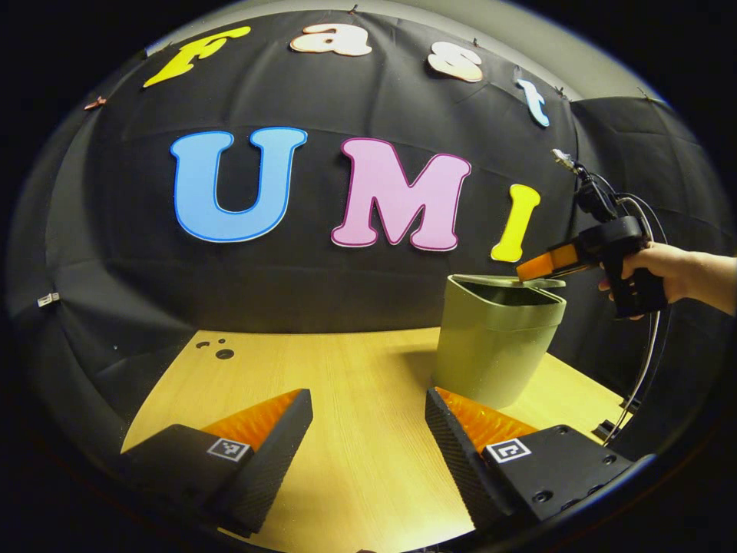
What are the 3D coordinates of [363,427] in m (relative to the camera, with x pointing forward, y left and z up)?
(0.374, 0.008, -0.314)

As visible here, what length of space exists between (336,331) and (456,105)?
34.38 inches

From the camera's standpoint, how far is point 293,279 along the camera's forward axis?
23.71 inches

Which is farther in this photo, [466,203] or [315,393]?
[466,203]

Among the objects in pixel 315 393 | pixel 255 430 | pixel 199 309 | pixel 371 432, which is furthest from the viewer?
pixel 199 309

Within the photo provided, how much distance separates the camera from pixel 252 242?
1.712 ft

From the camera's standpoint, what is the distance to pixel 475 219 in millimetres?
661

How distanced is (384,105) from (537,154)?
0.604 m

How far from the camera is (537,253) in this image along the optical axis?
772 millimetres

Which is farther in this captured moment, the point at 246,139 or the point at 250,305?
the point at 250,305

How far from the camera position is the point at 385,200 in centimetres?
56.6

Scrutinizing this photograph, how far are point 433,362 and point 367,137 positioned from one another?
0.672m

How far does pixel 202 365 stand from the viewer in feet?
1.598

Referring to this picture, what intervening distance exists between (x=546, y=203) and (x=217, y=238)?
1.066 m

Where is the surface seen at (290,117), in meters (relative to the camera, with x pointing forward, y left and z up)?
(0.431, 0.176, 0.417)

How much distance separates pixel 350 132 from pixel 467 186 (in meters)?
0.361

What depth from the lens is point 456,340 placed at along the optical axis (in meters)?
0.448

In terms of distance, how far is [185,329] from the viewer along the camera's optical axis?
601 mm

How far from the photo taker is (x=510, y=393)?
1.269 feet

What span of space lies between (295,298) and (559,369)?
801mm

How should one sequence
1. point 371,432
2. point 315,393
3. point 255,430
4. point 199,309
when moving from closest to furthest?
point 255,430 → point 371,432 → point 315,393 → point 199,309

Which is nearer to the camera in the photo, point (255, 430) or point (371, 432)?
point (255, 430)

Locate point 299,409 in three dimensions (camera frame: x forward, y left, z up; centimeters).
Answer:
(11.5, 3.9, -8.5)
